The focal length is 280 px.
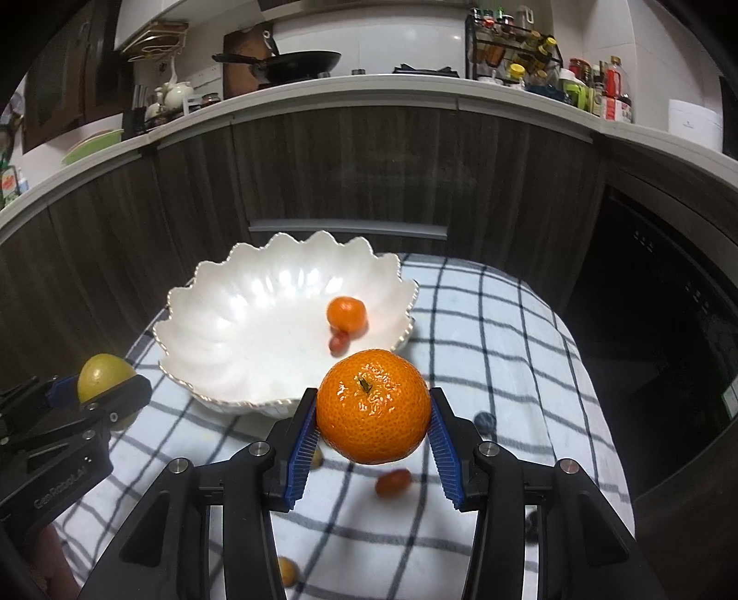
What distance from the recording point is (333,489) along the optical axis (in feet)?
0.634

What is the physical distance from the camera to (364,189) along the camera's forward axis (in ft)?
2.200

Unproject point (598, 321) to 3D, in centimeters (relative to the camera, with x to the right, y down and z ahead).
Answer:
(57.1, 0.8, 55.5)

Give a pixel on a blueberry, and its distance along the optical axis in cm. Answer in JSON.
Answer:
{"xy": [485, 421], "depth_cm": 22.1}

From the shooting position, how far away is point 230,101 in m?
0.516

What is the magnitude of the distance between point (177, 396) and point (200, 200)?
76.5cm

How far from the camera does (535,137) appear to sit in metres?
0.489

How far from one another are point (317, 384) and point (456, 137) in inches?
23.83

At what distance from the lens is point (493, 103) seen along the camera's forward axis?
0.465 meters

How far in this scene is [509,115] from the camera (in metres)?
0.472

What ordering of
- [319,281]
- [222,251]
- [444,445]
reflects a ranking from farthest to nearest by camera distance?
[222,251] → [319,281] → [444,445]

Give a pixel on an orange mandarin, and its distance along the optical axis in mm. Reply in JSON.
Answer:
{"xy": [372, 406], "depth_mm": 92}

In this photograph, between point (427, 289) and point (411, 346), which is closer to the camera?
point (411, 346)

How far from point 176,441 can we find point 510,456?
0.928 feet

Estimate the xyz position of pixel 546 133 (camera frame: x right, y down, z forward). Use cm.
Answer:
(41.0, -43.6, 47.1)

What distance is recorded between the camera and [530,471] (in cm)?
6.4

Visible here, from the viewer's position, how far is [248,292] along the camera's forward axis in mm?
367

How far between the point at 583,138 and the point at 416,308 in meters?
0.628

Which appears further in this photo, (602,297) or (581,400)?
(602,297)
